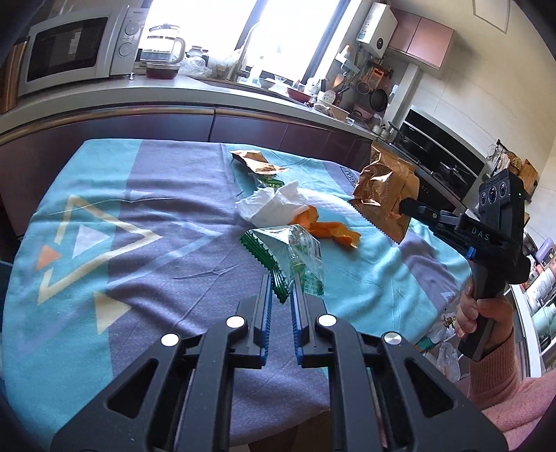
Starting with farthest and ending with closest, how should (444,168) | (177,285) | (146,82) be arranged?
(444,168), (146,82), (177,285)

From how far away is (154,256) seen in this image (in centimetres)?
17.6

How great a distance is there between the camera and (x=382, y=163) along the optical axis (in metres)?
0.22

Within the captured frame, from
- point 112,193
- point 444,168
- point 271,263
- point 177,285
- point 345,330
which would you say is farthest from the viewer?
point 444,168

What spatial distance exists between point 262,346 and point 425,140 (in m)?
2.18

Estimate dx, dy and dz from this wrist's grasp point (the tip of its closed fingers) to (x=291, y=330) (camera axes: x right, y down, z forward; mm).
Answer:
(11, 59, 46)

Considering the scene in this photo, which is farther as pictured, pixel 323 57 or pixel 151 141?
pixel 323 57

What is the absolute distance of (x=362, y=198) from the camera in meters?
0.22

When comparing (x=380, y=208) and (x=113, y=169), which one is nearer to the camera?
(x=380, y=208)

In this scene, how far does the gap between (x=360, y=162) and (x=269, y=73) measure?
3.189 ft

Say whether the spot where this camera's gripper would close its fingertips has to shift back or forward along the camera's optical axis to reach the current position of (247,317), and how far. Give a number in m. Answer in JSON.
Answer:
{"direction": "back", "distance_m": 0.046}

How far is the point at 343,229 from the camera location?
0.31 m

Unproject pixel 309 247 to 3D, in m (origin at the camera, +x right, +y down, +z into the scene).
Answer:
(0.021, 0.015, 0.147)

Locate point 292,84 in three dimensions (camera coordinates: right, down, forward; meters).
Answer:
(0.103, -1.096, 1.405)

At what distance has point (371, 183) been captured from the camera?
22.2 cm

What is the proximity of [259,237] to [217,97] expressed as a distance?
57.8 centimetres

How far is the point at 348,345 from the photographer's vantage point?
0.06 meters

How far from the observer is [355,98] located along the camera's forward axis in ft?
5.76

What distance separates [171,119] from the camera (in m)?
0.48

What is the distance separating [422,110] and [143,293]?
2.33 m

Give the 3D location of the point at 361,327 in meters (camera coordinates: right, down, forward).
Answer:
(0.090, 0.111, 0.203)

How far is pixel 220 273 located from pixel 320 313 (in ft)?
0.44

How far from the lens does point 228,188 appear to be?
1.006 ft

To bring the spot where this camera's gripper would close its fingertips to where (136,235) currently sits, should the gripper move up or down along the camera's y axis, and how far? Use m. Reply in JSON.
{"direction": "up", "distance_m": 0.025}

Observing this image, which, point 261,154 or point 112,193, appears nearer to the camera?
point 112,193

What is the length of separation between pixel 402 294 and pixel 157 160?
1.414ft

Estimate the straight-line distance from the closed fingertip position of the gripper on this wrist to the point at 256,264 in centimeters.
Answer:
9.2
